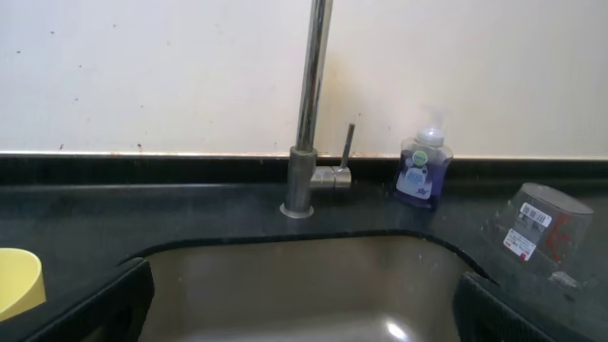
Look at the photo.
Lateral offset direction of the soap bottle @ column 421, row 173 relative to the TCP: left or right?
right
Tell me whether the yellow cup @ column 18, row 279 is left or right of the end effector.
The answer is left.
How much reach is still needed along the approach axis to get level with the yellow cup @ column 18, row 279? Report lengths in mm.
Looks like 83mm.
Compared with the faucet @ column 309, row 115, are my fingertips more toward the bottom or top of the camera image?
The fingertips are nearer the bottom of the camera image than the faucet @ column 309, row 115.
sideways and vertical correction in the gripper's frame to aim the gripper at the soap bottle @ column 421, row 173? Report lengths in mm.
The gripper should go 182mm right and 160mm down.
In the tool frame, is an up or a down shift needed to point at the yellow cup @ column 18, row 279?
The gripper should go down.
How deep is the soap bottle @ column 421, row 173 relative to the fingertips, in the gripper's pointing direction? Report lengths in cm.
Roughly 37cm ahead of the tips.
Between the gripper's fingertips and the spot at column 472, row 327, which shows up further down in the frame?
The spot at column 472, row 327 is further down in the frame.
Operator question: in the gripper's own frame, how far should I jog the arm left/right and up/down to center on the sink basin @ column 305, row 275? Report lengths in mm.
Go 1mm left and 246mm down.
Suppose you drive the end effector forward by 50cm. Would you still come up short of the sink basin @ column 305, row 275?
No.
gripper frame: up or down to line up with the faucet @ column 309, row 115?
Go down.
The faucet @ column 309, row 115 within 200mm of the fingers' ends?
No.
